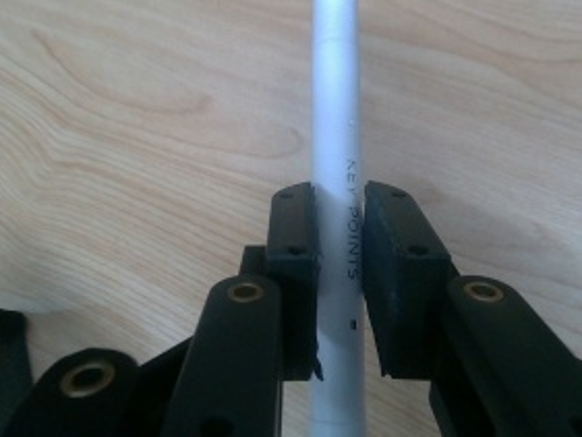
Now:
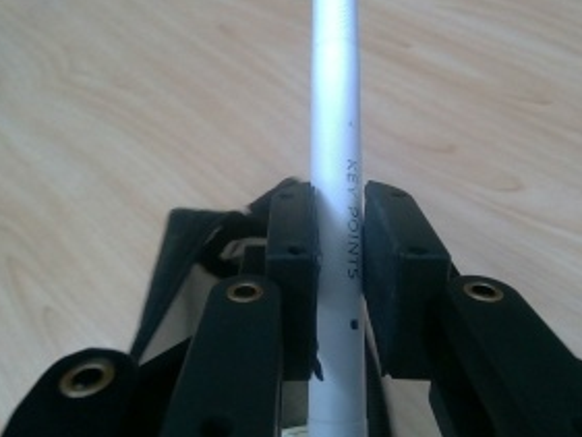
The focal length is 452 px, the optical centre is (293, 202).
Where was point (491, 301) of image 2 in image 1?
on the gripper
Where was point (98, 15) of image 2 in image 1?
out of view
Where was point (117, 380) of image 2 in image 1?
on the gripper
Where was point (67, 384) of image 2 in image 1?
on the gripper
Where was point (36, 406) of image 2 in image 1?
on the gripper
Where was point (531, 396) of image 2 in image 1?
on the gripper
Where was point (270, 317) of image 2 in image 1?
on the gripper
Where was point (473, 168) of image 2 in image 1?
[235, 129]
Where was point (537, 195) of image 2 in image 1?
hidden
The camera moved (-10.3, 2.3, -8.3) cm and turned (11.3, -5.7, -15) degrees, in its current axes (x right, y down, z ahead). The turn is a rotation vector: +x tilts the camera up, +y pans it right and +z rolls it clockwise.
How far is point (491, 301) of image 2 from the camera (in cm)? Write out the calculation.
Match in image 1: it moves with the camera, so can't triangulate
Depth by eye ≈ 6.9 cm
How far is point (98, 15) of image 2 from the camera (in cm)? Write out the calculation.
Match in image 1: out of view, so can't triangulate
Depth by eye ≈ 40.6 cm
